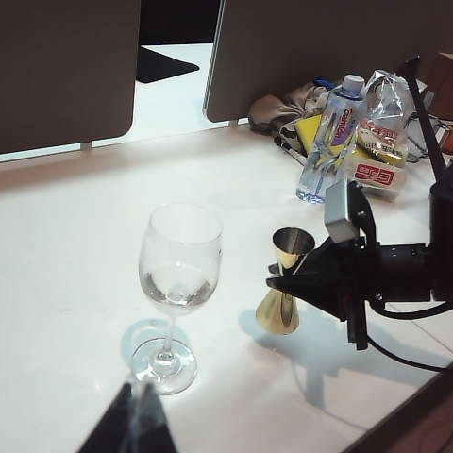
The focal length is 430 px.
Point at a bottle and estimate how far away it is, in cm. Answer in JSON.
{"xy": [343, 110], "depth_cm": 72.1}
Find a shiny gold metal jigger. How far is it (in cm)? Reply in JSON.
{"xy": [276, 313], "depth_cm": 50.5}
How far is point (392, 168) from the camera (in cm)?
85.1
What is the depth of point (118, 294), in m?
0.575
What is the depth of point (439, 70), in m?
1.345
